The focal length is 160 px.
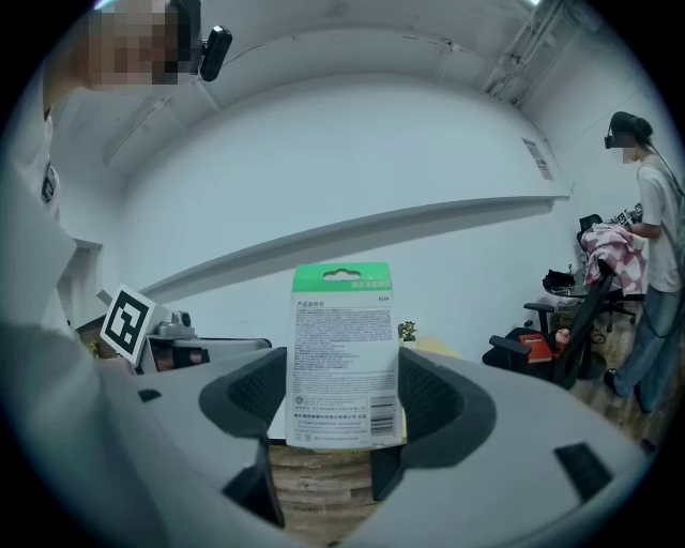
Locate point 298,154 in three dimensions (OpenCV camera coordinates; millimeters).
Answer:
(-280, -733, 866)

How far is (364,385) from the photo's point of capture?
80 mm

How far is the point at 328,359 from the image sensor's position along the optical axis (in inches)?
3.27

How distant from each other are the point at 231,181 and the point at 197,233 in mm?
412

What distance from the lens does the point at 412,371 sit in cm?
6.9

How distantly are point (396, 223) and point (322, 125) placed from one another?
33.66 inches

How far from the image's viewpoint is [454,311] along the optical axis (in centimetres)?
92.0

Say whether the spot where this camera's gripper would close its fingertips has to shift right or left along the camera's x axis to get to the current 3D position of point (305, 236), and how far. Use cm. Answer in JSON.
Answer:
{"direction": "left", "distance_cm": 20.5}

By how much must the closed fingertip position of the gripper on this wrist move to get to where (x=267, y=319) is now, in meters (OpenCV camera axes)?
(-0.466, 0.247, 0.828)

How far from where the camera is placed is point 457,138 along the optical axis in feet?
2.897

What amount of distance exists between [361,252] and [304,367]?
912mm

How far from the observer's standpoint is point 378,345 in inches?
3.47

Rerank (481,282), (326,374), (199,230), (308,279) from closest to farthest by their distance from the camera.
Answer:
(326,374), (308,279), (199,230), (481,282)

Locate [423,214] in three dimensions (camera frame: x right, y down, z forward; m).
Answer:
(0.535, -0.379, 0.978)

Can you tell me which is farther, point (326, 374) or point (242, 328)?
point (242, 328)

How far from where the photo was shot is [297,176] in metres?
0.850

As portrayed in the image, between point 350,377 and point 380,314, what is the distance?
41 millimetres

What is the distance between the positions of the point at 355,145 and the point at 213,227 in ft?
3.394

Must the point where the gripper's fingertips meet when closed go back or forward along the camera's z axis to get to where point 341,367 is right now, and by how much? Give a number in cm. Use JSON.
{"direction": "back", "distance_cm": 2.4}

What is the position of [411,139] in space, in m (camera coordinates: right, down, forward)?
(0.471, -0.904, 0.878)

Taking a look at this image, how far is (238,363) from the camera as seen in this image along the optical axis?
0.201ft

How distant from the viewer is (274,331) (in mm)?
927

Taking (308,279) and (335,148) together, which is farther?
(335,148)

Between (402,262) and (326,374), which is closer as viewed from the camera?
(326,374)

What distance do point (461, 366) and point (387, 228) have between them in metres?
1.003

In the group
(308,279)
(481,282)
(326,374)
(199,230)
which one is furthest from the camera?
(481,282)

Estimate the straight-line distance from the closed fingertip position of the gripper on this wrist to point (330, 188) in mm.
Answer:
896
